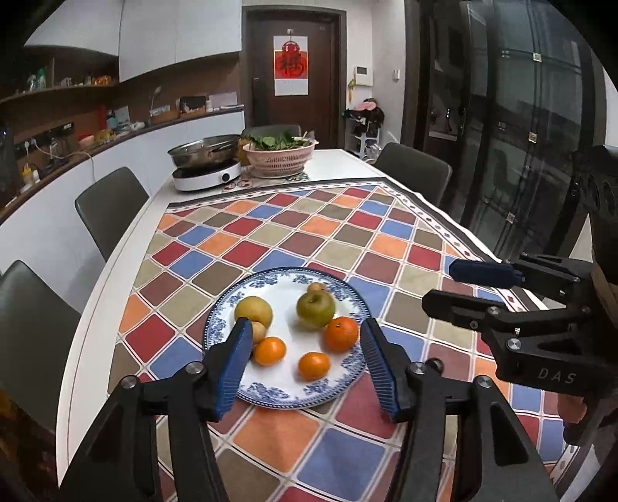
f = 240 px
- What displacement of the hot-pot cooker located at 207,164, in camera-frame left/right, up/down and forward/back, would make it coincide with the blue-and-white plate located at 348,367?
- 36.1cm right, 42.8cm down and 41.6cm back.
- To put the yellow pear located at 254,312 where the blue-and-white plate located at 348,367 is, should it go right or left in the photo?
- Right.
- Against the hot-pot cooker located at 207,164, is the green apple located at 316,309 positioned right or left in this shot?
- Right.
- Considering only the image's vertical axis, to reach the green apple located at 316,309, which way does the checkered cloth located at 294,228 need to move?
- Down.
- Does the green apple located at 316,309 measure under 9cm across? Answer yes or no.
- Yes.
